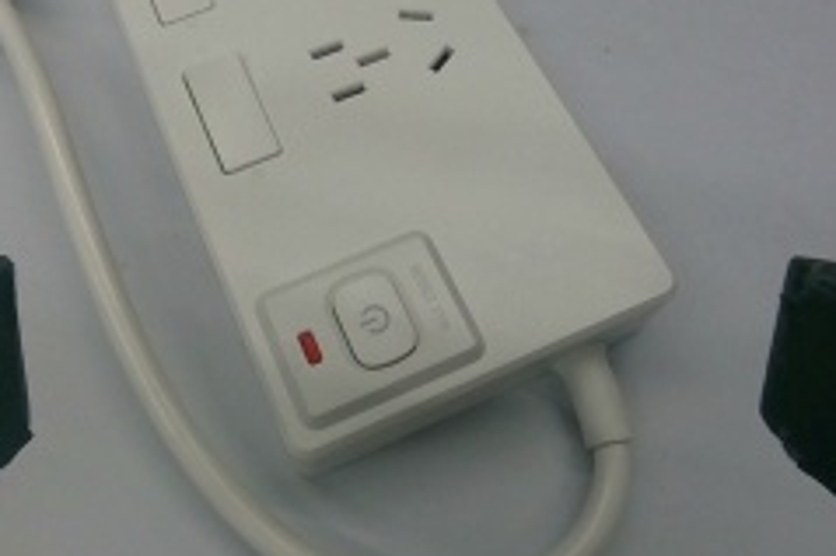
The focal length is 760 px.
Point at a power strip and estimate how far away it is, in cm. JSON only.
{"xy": [431, 250], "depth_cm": 15.4}
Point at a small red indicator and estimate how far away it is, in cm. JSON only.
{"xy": [302, 337], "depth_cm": 14.8}
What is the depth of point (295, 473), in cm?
16.2
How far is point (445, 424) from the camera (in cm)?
16.5
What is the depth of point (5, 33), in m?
0.182
